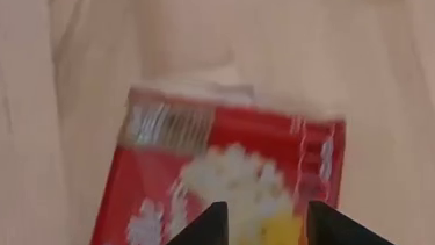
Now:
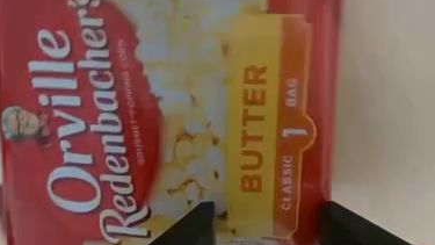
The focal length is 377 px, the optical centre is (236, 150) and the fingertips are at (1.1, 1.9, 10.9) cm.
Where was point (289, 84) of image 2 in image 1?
out of view
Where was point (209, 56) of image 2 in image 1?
[252, 237]
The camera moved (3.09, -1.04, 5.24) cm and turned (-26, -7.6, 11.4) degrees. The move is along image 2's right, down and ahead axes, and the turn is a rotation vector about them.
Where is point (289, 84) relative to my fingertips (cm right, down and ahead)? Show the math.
Match in image 1: out of view, so can't triangulate
Depth by eye ≈ 9.8 cm
Right of the camera = (x - centre x) · depth / focal length = (289 - 236) · 9.8 / 377 = 1.4 cm
Down from the camera = (y - centre y) · depth / focal length = (84 - 150) · 9.8 / 377 = -1.7 cm
From the fingertips = (right, down, depth) - fingertips = (1.4, -1.7, 9.8) - (1.1, 1.9, 10.9) = (0.3, -3.6, -1.1) cm
Between the fingers? no
